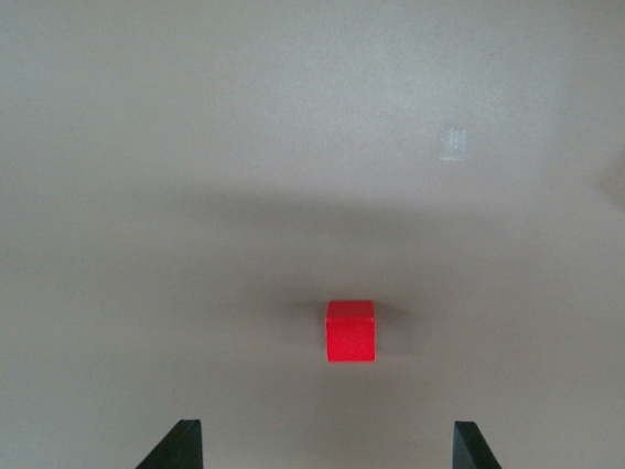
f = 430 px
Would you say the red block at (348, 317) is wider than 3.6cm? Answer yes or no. Yes.
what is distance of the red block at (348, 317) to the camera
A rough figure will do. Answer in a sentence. In this image, the depth of the red block at (348, 317) is roughly 43cm.
